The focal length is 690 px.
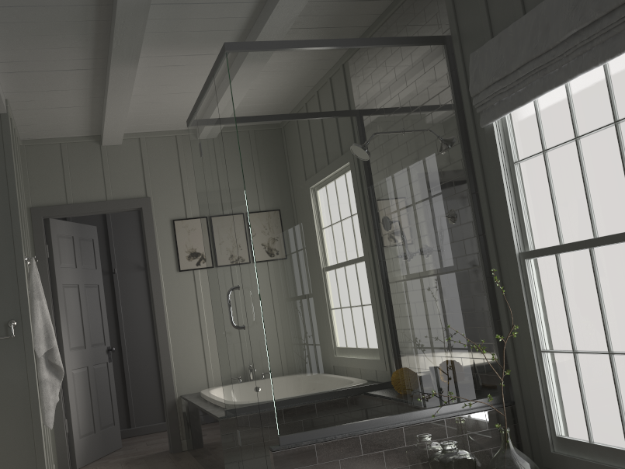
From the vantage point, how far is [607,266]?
9.23 ft

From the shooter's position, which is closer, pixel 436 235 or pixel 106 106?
pixel 436 235

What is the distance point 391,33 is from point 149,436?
180 inches

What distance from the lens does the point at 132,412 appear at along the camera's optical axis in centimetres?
683

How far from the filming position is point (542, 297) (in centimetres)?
320

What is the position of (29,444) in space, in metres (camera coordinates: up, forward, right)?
(-1.40, 4.41, -1.88)

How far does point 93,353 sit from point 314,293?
3.48 meters

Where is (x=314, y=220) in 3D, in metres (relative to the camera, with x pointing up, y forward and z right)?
(0.07, 3.30, 0.01)

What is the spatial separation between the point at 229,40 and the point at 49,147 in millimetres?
2260

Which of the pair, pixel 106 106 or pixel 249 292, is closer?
pixel 249 292

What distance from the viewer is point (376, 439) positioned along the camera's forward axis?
3.20 metres

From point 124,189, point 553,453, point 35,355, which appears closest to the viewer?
point 553,453

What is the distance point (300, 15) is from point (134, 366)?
4.24m

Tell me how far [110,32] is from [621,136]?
2727 millimetres

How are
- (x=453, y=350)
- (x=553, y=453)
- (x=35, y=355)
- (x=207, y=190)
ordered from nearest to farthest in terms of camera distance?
(x=553, y=453), (x=453, y=350), (x=207, y=190), (x=35, y=355)

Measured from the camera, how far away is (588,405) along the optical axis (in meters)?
2.99

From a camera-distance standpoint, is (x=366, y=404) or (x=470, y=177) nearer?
(x=366, y=404)

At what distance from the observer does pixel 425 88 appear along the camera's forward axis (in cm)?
360

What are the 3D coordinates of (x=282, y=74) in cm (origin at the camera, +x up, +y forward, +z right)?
(78, 336, -15)

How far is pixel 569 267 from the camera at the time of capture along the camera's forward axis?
9.89ft

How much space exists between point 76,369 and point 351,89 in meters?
3.66

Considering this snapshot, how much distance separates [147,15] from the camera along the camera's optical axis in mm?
3564

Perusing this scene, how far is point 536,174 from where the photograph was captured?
3.20 m
